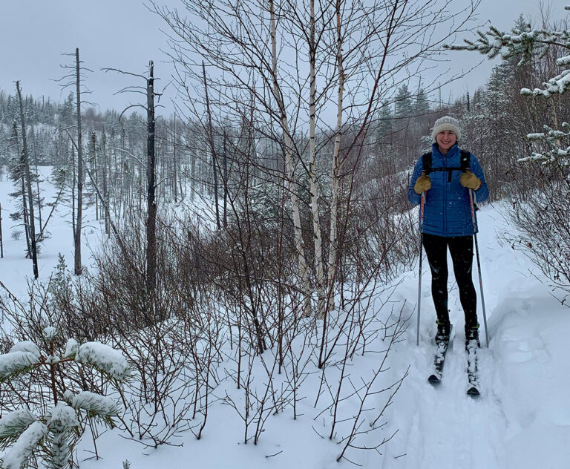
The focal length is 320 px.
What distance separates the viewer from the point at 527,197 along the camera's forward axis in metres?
7.96

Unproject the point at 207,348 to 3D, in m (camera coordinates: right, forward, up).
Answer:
(-0.63, 2.64, -0.93)

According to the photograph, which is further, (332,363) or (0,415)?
(332,363)

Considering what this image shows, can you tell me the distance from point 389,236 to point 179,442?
6.51 meters

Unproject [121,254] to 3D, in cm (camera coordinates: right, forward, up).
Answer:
(-335, 664, -40)

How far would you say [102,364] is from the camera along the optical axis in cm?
92

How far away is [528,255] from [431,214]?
12.7 ft

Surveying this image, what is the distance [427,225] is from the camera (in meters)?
3.10

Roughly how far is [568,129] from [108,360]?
3811 mm

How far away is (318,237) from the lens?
3.21 metres

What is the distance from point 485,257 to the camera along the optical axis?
7.28 m

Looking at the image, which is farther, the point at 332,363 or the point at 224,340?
the point at 224,340

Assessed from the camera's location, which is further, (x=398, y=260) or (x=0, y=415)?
(x=398, y=260)

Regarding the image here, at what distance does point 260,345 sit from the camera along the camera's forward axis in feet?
8.96

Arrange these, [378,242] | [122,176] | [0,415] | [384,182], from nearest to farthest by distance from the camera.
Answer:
1. [0,415]
2. [378,242]
3. [384,182]
4. [122,176]

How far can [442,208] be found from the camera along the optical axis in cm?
301

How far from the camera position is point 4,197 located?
4906 centimetres

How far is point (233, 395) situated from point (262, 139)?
2148mm

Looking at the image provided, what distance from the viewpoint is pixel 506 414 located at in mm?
2156

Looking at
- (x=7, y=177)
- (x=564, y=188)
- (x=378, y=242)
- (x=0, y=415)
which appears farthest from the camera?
(x=7, y=177)

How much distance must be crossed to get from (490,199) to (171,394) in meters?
17.7

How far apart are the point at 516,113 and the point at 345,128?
10.3 meters

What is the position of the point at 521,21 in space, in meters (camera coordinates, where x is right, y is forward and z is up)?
(11.82, 16.22, 10.63)
